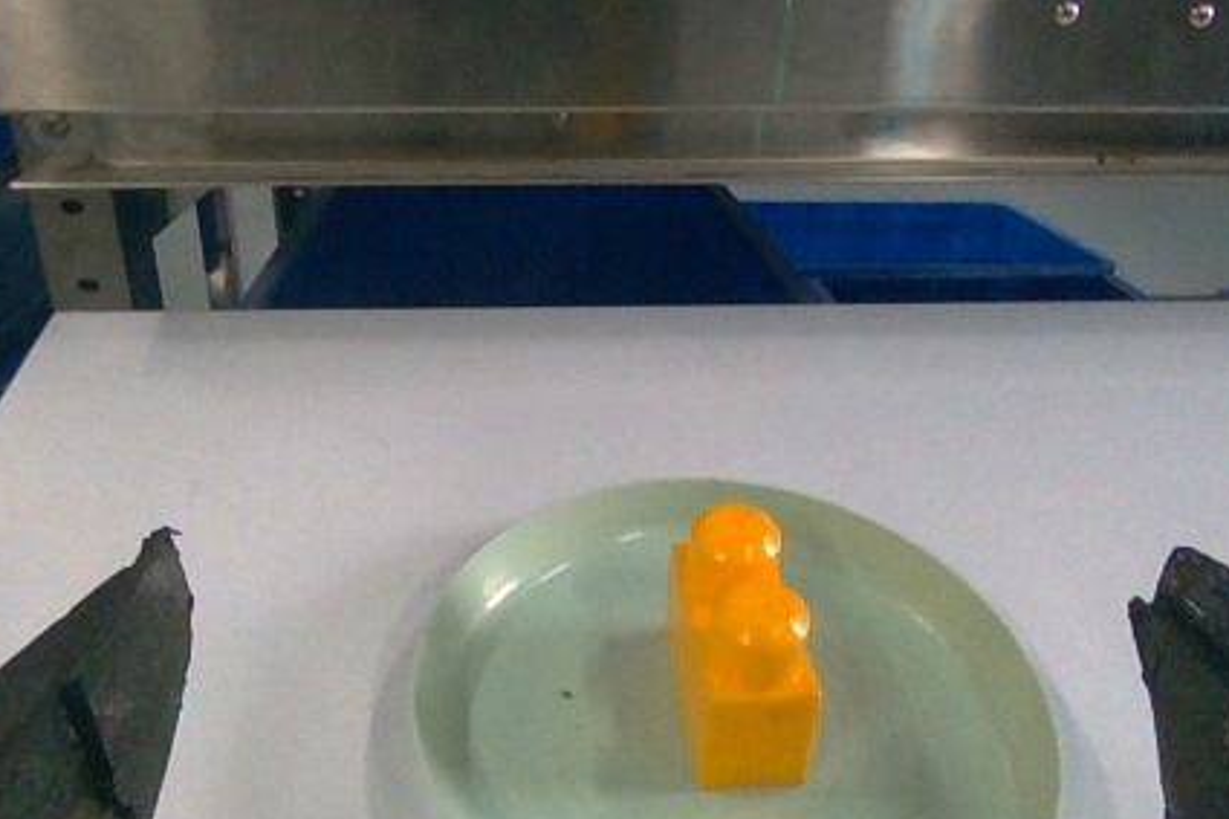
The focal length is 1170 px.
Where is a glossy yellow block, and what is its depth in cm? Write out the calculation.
Position in the image: (750, 696)
Opposite edges: (719, 508), (763, 785)
Size in pixels = sqrt((763 - 719)**2 + (785 - 508)**2) = 280 px
Actual size ~ 7.6 cm
Depth = focal length * actual size / size in pixels = 1170 * 7.6 / 280 = 31.8 cm
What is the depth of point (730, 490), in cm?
40.8
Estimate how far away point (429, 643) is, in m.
0.342
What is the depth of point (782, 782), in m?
0.318
